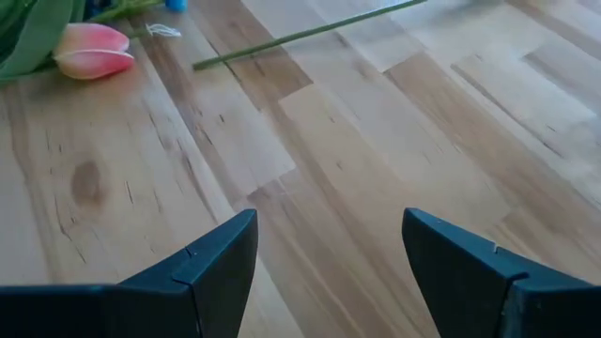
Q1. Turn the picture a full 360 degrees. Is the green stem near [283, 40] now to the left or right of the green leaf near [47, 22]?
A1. Right

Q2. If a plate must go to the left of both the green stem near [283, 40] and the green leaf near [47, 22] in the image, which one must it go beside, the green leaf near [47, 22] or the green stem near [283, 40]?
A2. The green leaf

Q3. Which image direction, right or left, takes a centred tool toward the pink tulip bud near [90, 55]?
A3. Left

